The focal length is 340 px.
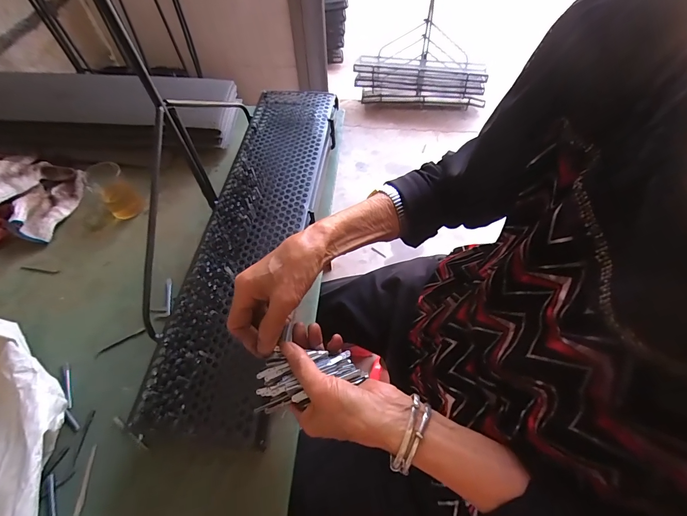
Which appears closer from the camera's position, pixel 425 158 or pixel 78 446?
pixel 78 446

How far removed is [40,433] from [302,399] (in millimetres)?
289

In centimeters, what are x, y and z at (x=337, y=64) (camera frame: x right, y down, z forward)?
(-3.7, -121.2, 211.1)

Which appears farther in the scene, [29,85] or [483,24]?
[483,24]

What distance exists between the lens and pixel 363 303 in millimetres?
557

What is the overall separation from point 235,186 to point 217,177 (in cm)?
18.0

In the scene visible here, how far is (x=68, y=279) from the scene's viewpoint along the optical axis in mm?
523

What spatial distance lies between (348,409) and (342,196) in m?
1.15

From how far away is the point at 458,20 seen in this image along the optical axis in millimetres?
1496

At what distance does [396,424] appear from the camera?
277 mm

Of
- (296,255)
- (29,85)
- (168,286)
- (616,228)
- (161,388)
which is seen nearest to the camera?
(616,228)

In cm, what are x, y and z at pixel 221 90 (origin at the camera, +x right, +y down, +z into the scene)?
(-25.1, -34.4, 69.2)

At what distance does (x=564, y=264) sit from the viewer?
0.23 meters

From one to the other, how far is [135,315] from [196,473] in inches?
9.04

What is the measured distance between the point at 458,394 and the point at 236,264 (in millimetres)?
309

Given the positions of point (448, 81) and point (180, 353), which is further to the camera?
point (448, 81)

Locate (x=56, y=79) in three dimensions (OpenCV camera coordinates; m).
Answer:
(-0.539, -0.335, 0.633)

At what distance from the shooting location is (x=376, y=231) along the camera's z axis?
1.262ft

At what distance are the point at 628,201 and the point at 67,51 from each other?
1.62 m

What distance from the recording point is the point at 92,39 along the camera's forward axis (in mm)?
1155

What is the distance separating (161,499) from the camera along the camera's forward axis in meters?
0.37

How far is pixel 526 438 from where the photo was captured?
27.1 cm

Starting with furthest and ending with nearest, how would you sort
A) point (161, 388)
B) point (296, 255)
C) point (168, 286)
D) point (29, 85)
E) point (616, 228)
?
1. point (29, 85)
2. point (168, 286)
3. point (161, 388)
4. point (296, 255)
5. point (616, 228)
